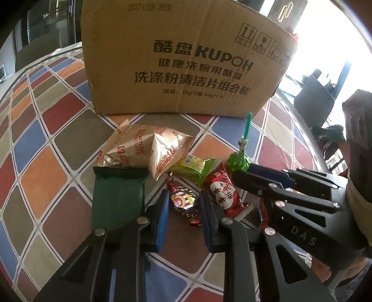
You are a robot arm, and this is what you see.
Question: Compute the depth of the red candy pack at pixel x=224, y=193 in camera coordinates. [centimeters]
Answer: about 12.0 cm

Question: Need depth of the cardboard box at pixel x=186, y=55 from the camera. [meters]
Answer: about 0.105 m

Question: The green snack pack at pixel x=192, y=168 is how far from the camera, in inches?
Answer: about 5.0 in

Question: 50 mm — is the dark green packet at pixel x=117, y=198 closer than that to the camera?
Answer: nope

